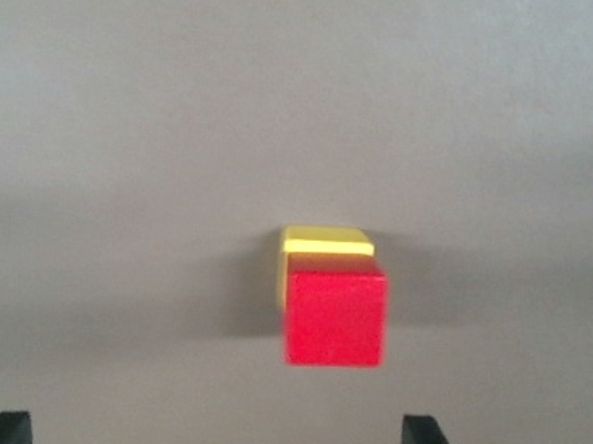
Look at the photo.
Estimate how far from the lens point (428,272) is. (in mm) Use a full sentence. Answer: The z-distance from the camera to point (428,272) is 422 mm.
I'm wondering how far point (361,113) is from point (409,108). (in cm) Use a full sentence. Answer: The 3D distance between point (409,108) and point (361,113) comes to 3.1 cm.
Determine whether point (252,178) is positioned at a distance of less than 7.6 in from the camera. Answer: No.
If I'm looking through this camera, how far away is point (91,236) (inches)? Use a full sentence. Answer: The depth of point (91,236) is 16.1 in.
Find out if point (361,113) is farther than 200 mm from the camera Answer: Yes.
